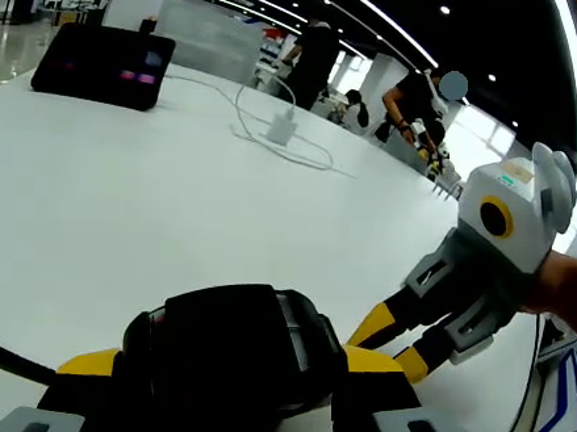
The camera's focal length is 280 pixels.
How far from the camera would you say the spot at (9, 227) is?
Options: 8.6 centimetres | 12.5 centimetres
12.5 centimetres
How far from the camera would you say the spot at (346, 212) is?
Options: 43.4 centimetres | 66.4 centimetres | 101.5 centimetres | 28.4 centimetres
43.4 centimetres
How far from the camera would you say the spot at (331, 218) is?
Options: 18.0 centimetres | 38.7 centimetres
38.7 centimetres
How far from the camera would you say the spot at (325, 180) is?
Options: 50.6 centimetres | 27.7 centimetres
50.6 centimetres
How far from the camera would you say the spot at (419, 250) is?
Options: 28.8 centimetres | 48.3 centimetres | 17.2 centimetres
48.3 centimetres
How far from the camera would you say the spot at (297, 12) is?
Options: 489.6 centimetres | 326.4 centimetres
489.6 centimetres
